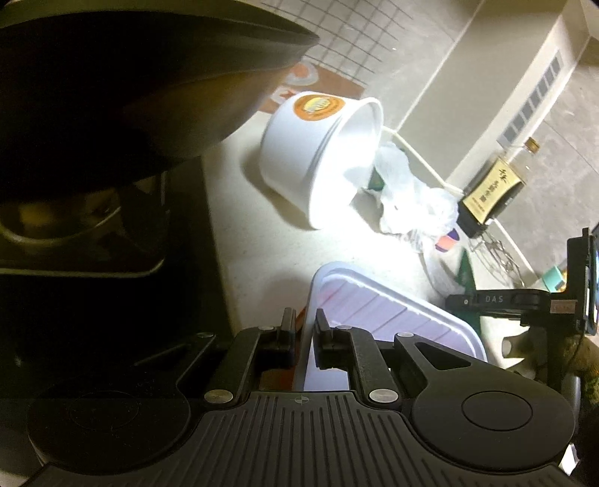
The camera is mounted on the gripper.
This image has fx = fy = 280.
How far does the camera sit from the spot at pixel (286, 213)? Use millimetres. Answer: 299 millimetres
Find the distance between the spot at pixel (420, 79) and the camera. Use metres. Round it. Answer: 0.51 metres
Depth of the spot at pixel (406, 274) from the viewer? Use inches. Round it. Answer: 13 inches
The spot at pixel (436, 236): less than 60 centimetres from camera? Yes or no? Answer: Yes
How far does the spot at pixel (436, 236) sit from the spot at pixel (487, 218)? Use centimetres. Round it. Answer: 26 centimetres
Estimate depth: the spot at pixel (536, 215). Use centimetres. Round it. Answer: 48 centimetres
